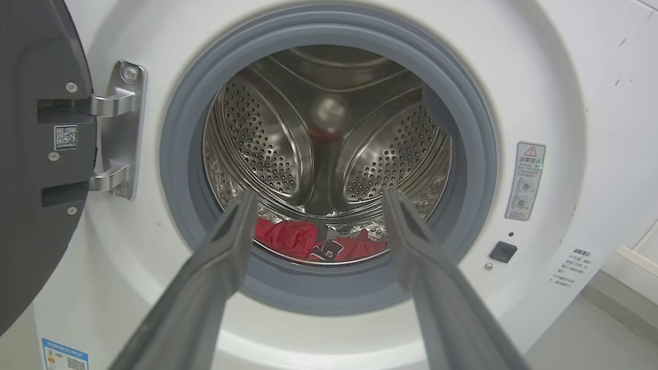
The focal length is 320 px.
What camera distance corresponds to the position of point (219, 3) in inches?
10.46

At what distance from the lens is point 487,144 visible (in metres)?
0.305

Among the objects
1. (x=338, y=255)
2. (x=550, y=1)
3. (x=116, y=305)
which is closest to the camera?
(x=550, y=1)

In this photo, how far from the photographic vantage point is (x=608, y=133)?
0.277 meters

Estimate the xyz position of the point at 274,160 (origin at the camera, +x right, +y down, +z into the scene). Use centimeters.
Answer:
(-12.9, -5.7, 75.0)

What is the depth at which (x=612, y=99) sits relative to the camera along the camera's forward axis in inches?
10.44

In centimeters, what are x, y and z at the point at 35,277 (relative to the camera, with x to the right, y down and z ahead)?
(-27.1, 8.5, 28.4)

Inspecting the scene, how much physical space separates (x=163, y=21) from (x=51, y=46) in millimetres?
90

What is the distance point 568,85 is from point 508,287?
0.227 meters

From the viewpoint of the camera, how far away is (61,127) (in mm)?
244

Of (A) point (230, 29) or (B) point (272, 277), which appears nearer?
(A) point (230, 29)

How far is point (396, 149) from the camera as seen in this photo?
72.8cm

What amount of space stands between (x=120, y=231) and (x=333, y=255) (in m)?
0.313

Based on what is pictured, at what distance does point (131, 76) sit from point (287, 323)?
0.336 metres

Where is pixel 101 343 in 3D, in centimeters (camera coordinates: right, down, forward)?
(-31.0, 21.5, 42.4)

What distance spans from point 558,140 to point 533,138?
2.2cm

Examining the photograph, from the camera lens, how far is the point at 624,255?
146.2 centimetres

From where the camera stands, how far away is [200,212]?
1.223 feet

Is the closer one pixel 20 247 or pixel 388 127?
pixel 20 247

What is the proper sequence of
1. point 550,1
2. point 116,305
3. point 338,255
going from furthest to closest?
point 338,255 > point 116,305 > point 550,1

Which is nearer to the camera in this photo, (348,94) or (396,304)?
(396,304)

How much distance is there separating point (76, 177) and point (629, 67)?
1.570ft

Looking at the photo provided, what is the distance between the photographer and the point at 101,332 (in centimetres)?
41.5
